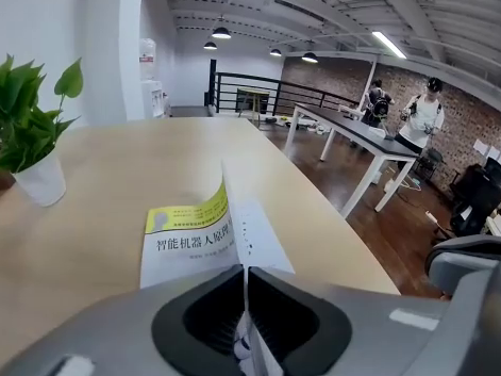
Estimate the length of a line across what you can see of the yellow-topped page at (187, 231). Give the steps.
Physical span ≈ 12.9 cm
Edge pixels: (142, 242), (231, 221)
Apparent span = √((231 − 142)² + (242 − 221)²) = 91 px
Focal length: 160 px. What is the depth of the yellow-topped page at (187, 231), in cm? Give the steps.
Distance = focal length × physical span ÷ apparent span = 160 × 12.9 ÷ 91 = 22.7 cm
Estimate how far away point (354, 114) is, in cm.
331.7
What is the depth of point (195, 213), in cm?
24.2
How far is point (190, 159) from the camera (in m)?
0.382
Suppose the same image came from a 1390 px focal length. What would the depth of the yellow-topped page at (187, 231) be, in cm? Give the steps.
Distance = focal length × physical span ÷ apparent span = 1390 × 12.9 ÷ 91 = 197.0 cm
